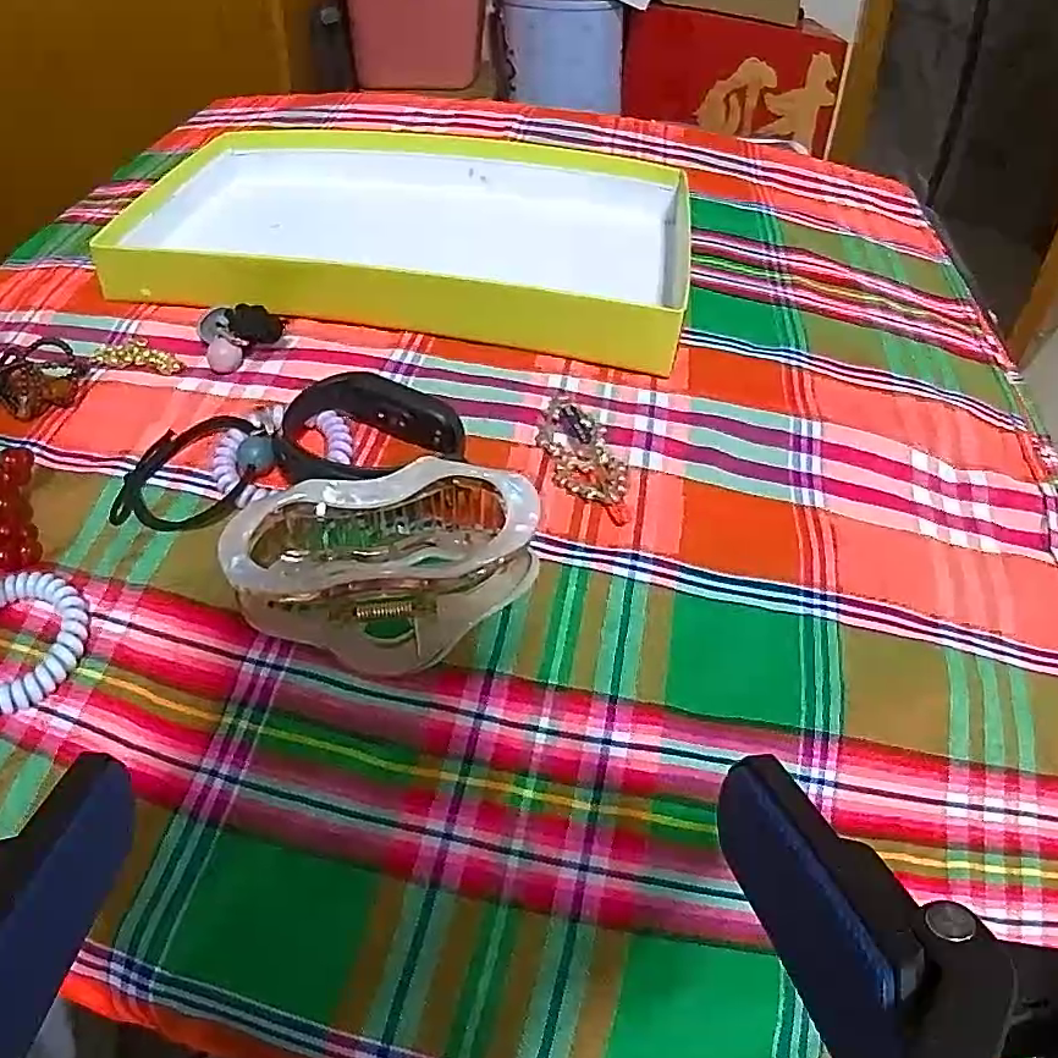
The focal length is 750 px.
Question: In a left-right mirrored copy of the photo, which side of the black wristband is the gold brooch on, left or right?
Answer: Left.

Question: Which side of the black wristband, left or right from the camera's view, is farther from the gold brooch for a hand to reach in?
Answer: Left.

